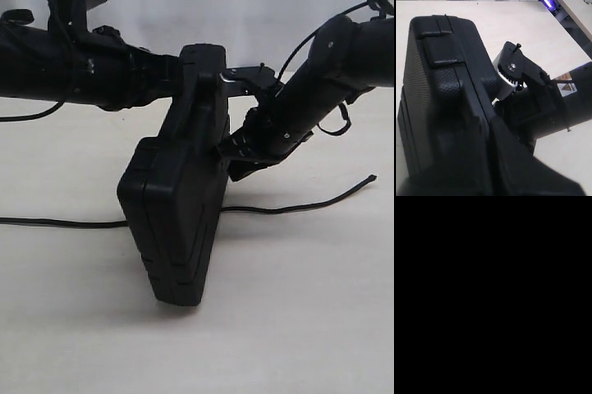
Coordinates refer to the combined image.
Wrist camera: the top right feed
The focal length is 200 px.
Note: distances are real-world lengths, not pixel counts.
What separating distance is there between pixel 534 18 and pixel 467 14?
1.047 feet

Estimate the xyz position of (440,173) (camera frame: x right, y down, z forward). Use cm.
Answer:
(-1.6, 2.3, 6.1)

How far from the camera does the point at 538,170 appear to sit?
65 mm

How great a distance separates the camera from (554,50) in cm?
71.6

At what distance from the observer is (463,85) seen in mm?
129

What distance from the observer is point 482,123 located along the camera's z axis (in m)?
0.108

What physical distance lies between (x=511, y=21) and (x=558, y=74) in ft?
0.768

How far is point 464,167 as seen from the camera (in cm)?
6.6

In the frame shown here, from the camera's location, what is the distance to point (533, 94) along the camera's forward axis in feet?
0.783

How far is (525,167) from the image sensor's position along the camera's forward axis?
0.221 ft

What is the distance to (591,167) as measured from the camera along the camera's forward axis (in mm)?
502

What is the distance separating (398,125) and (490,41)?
0.333 meters

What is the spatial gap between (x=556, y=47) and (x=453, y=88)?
68.2cm

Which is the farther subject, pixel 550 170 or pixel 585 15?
pixel 585 15

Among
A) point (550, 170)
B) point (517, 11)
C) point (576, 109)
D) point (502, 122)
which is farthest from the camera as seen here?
point (517, 11)

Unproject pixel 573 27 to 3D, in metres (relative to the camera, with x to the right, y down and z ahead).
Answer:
(0.458, -0.407, 1.164)

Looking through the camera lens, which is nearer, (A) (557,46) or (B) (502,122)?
(B) (502,122)

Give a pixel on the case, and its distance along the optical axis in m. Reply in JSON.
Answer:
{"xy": [441, 81], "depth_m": 0.126}
